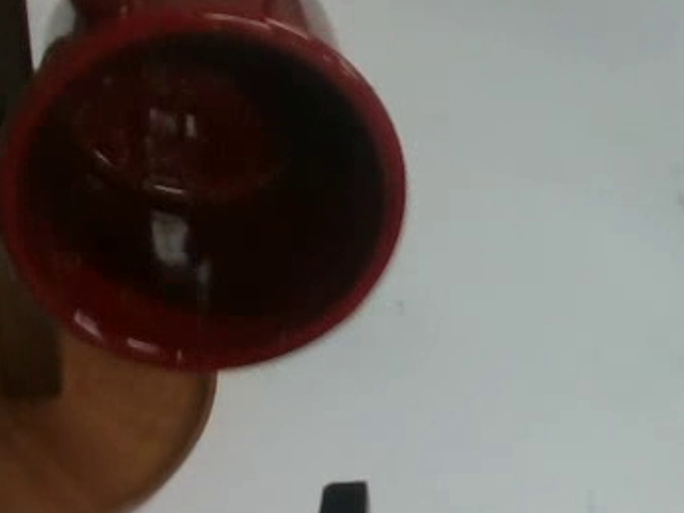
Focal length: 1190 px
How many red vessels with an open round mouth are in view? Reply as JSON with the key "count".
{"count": 1}
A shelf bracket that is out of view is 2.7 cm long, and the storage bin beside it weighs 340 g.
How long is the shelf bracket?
The shelf bracket is 2.7 cm long.
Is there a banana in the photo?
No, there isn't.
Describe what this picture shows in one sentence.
A glossy, deep red vessel with its open mouth facing the camera is seen against a pale surface, with a rounded brown object partly visible at the lower left.
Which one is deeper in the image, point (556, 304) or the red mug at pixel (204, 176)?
point (556, 304)
